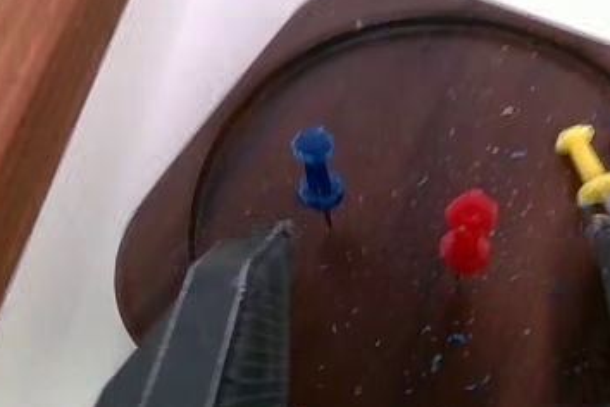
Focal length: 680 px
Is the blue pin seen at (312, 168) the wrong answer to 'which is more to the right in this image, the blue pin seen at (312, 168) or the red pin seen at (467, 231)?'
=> Yes.
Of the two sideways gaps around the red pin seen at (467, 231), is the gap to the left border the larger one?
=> Yes.
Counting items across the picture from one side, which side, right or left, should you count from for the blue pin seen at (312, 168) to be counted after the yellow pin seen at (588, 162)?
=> Right.
